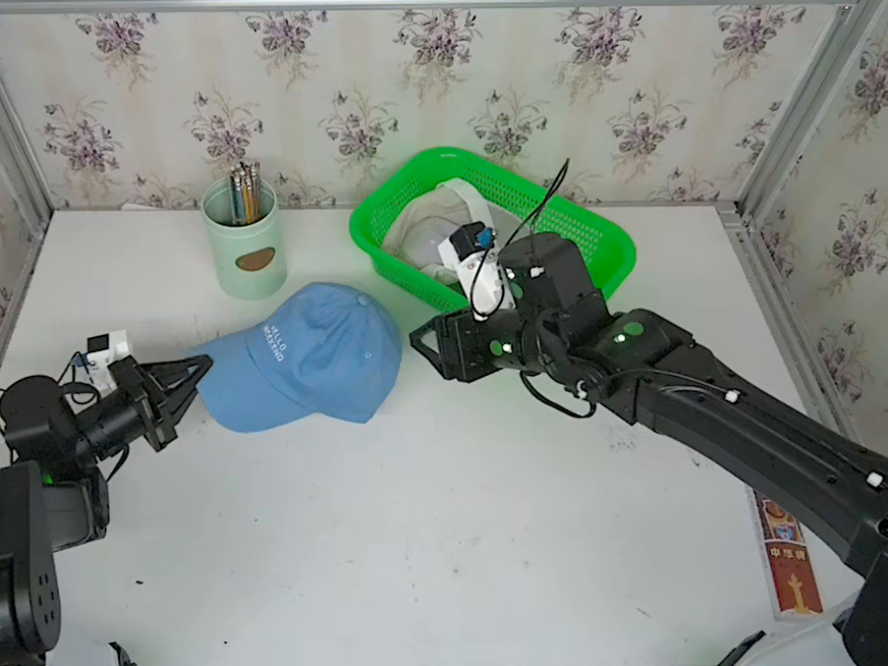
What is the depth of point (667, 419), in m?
0.551
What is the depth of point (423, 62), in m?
1.082
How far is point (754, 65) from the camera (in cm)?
108.6
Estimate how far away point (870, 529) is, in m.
0.442
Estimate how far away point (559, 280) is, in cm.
60.6
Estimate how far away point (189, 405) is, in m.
0.811
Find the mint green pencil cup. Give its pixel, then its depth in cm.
(253, 260), 103.4 cm
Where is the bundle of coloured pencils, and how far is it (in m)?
(244, 180), 1.025 m
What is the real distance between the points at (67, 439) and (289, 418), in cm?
24.4
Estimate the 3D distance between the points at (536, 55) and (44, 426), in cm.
81.3
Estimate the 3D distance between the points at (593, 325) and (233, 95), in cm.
70.2
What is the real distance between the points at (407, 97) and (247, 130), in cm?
25.7
